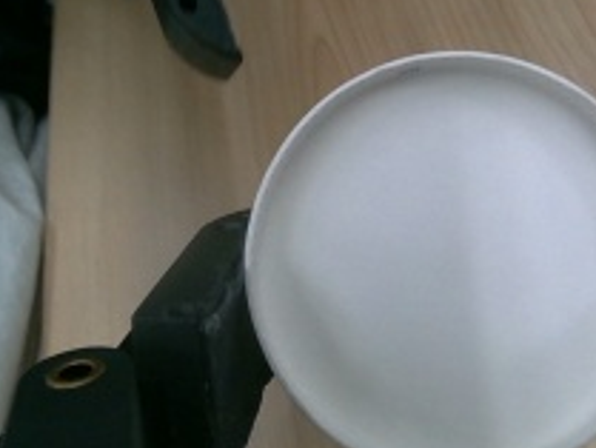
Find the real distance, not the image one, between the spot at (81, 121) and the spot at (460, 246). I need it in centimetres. 24.6 centimetres
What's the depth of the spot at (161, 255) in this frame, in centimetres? 24.6 centimetres
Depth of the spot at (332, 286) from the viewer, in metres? 0.080 metres
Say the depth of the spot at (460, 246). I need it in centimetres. 7.7 centimetres
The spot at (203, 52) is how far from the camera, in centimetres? 10.7 centimetres
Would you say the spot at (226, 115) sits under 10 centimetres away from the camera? No
